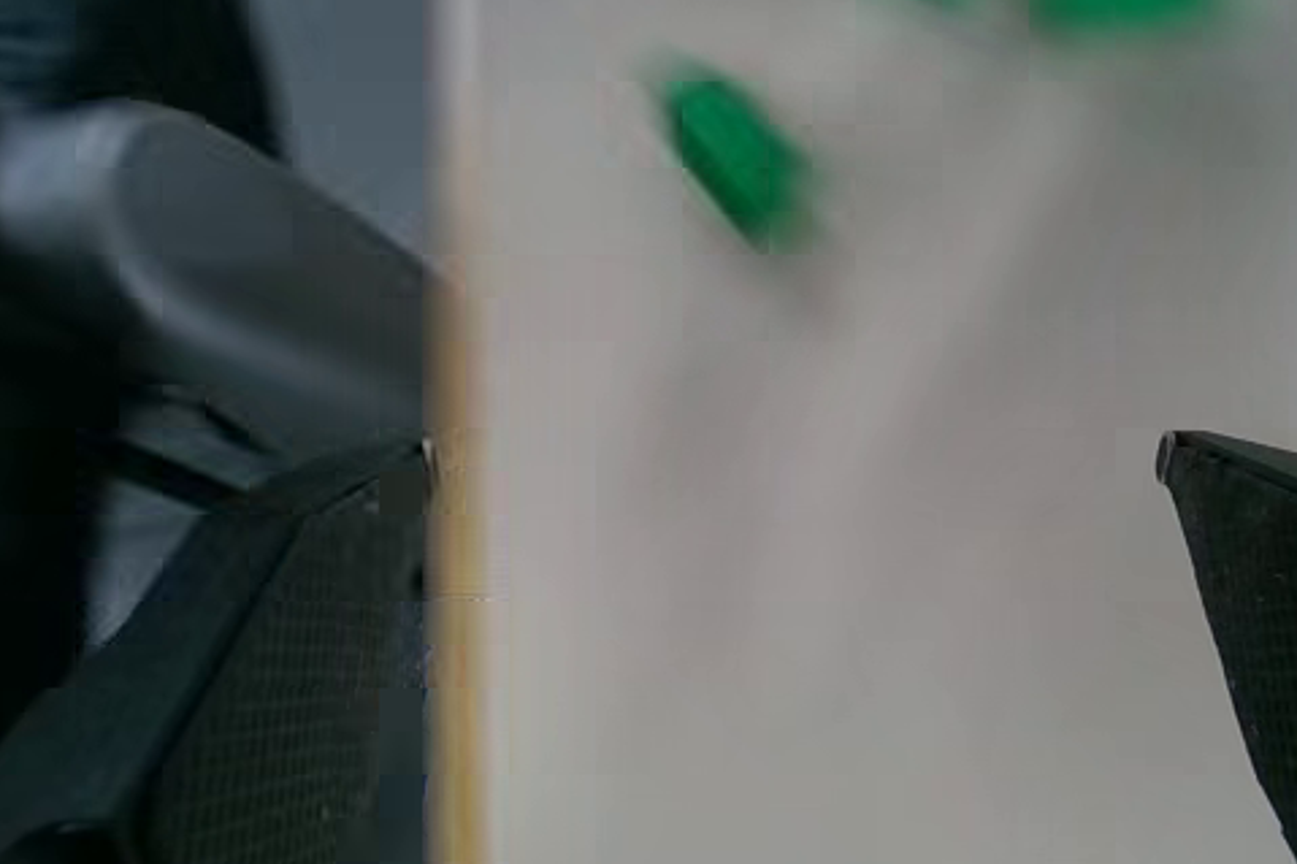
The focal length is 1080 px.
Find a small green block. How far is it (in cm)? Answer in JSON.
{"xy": [735, 155], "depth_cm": 18.3}
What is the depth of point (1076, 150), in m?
0.185
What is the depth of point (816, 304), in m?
0.176
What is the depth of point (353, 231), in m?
0.440
